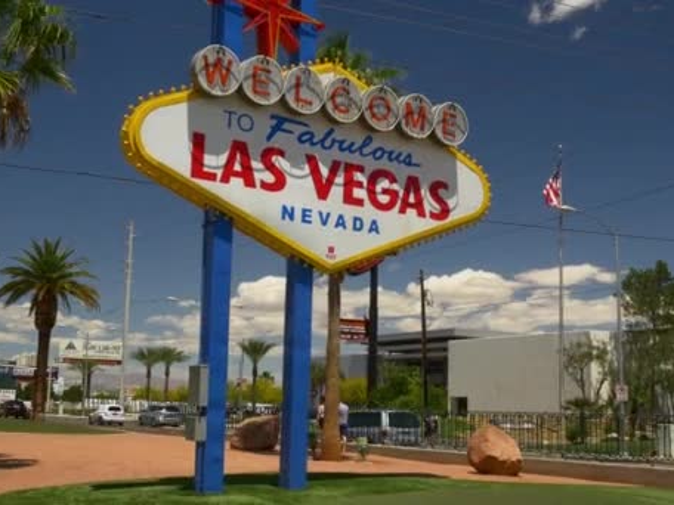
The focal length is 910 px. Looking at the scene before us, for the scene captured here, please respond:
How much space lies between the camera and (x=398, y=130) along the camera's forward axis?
16.7 metres

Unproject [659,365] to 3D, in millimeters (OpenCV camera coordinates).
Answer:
(18647, 6527, 52042)

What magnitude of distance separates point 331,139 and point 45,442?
2120cm

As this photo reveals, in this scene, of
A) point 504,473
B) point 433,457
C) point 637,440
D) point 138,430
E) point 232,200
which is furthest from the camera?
point 138,430

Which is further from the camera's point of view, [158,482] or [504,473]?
[504,473]

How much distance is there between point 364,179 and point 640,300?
42.7m

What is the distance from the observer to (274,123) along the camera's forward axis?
1542cm

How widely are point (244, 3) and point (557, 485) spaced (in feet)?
35.6

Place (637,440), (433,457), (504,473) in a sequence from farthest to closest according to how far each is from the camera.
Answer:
(637,440), (433,457), (504,473)

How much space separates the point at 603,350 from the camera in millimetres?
55665

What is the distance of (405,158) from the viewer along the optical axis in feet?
55.1

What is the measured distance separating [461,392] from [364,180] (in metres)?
55.8

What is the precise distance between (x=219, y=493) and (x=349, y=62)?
18726 millimetres

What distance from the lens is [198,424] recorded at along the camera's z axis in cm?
1437

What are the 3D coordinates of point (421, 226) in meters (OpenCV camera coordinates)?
(1.59, -0.48, 16.87)

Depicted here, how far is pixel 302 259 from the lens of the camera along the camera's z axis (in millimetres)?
15556

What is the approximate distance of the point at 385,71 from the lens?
101ft

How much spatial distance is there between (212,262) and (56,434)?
2654 centimetres

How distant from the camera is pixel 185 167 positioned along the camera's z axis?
46.9 feet

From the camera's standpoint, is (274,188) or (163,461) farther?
(163,461)

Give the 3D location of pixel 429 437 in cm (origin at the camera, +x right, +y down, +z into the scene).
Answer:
(333, 668, 3255)

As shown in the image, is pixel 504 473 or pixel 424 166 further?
pixel 504 473

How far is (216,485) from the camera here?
14378 millimetres
